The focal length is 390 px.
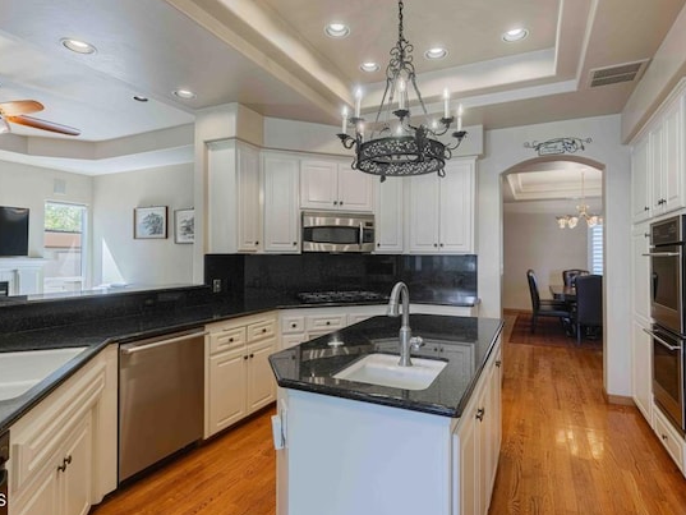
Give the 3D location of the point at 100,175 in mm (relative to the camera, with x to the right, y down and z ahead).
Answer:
(-4078, -1382, 6706)

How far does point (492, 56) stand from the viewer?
3.07 m

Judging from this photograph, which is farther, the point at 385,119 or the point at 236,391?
the point at 385,119

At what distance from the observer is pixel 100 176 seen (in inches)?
264

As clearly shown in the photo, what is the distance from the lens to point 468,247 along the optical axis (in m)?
3.89

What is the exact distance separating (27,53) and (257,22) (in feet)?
7.10

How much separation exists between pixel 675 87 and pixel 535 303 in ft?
14.8

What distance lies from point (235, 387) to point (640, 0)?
3473 mm

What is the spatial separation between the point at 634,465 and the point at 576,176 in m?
5.76

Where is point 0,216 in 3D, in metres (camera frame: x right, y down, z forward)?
(-4.77, -0.57, 5.63)

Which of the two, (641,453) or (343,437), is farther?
(641,453)

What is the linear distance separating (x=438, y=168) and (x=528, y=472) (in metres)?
1.97

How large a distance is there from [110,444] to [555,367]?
4489 millimetres

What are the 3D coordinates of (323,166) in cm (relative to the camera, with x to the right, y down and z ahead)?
(-19, -94, 399)

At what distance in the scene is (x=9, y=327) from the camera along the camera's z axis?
2240 millimetres

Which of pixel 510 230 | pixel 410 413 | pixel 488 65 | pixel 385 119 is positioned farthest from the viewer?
pixel 510 230

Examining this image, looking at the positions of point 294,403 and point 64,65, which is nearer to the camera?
point 294,403

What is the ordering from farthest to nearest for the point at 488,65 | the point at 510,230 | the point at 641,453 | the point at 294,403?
the point at 510,230
the point at 488,65
the point at 641,453
the point at 294,403

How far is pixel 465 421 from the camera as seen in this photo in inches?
51.2

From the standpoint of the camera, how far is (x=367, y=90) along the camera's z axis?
142 inches

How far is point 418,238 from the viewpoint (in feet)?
13.5

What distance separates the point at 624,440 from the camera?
276cm

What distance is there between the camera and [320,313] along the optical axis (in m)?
3.62
